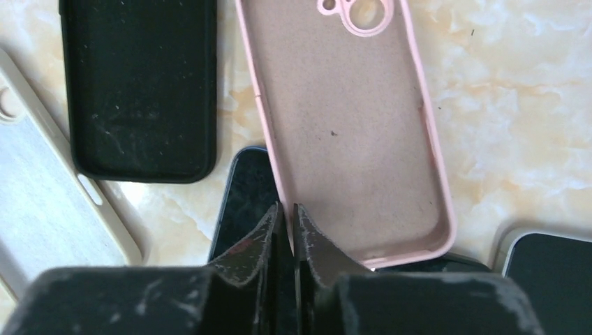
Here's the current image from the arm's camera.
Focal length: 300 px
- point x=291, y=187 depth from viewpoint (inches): 6.2
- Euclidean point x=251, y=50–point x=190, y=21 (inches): 1.4
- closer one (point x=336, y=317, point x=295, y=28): point x=336, y=317
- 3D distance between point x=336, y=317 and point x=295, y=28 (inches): 5.7
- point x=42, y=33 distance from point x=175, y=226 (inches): 4.9
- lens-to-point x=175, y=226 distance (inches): 6.6
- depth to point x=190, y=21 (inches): 5.9
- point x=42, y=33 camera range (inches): 6.3
